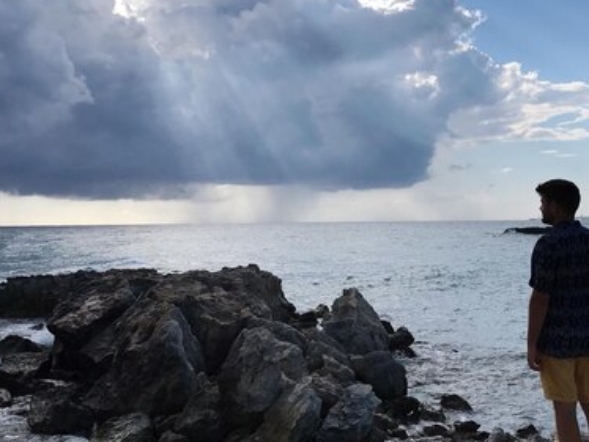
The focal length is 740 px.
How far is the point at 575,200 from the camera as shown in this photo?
24.8 feet

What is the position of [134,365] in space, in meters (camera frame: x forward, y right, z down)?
(16.93, -3.68, 3.35)

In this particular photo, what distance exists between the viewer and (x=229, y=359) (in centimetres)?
1656

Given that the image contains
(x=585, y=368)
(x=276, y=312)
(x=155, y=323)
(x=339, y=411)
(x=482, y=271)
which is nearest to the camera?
(x=585, y=368)

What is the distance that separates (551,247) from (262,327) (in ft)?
36.1

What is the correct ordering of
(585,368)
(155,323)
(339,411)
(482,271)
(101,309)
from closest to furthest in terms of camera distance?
1. (585,368)
2. (339,411)
3. (155,323)
4. (101,309)
5. (482,271)

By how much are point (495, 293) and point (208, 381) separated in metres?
35.1

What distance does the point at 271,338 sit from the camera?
16824 mm

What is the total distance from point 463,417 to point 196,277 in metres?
10.0

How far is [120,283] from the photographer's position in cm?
2444

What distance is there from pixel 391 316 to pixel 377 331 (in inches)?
552

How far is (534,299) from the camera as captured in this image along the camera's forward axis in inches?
293

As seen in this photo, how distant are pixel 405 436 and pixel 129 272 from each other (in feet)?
57.9

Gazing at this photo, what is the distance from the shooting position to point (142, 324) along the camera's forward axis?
737 inches

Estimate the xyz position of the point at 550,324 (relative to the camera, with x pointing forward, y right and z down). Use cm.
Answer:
(756, 259, 106)

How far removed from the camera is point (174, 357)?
16513 mm

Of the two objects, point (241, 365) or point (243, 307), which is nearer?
point (241, 365)

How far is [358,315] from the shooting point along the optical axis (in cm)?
2415

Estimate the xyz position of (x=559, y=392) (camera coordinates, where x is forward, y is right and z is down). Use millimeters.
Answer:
(7591, 2697, 1750)

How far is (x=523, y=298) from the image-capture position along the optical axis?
4566 cm

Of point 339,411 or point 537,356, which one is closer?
point 537,356

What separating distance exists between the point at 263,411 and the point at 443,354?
1322cm
